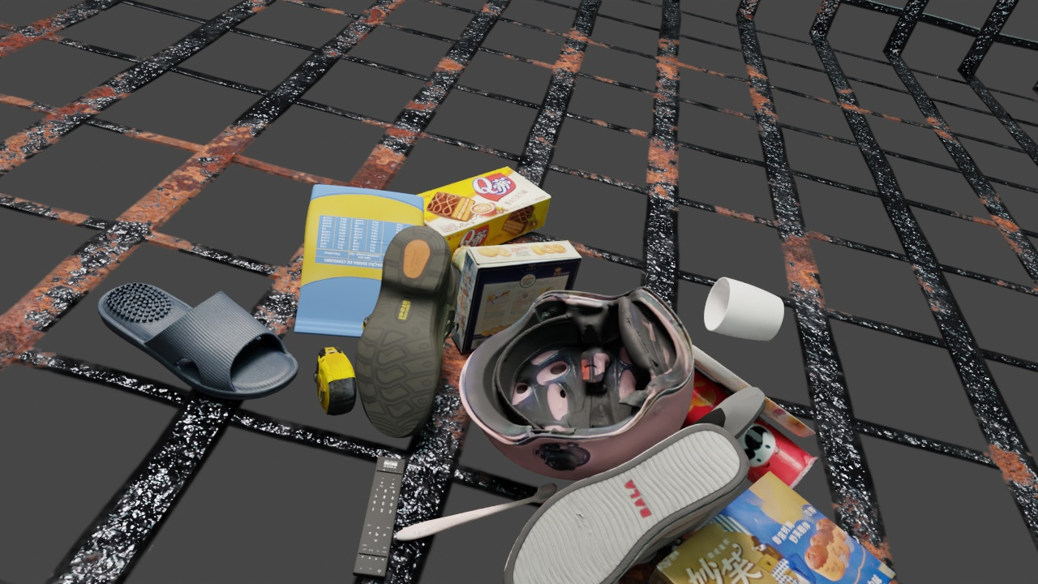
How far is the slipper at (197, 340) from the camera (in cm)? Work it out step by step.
Edge pixels: (126, 283), (278, 391)
Physical span across the line of sight ≈ 21.5 cm
Span in the image = √((278 - 126)² + (391 - 283)²) = 186 px
Focal length ≈ 740 px
Depth = focal length · physical span / span in the image = 740 · 21.5 / 186 = 85.5 cm
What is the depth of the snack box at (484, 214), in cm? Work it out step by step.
Edge pixels: (426, 226), (542, 189)
Physical span across the line of sight ≈ 19.2 cm
Span in the image = √((542 - 426)² + (226 - 189)²) = 122 px
Depth = focal length · physical span / span in the image = 740 · 19.2 / 122 = 116.5 cm
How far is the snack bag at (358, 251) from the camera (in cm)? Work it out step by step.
Edge pixels: (367, 188), (352, 337)
Physical span across the line of sight ≈ 20.0 cm
Span in the image = √((367 - 352)² + (337 - 188)²) = 150 px
Depth = focal length · physical span / span in the image = 740 · 20.0 / 150 = 98.7 cm
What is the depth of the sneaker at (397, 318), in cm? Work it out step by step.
Edge pixels: (416, 225), (388, 436)
Physical span across the line of sight ≈ 25.1 cm
Span in the image = √((416 - 388)² + (436 - 225)²) = 213 px
Depth = focal length · physical span / span in the image = 740 · 25.1 / 213 = 87.2 cm
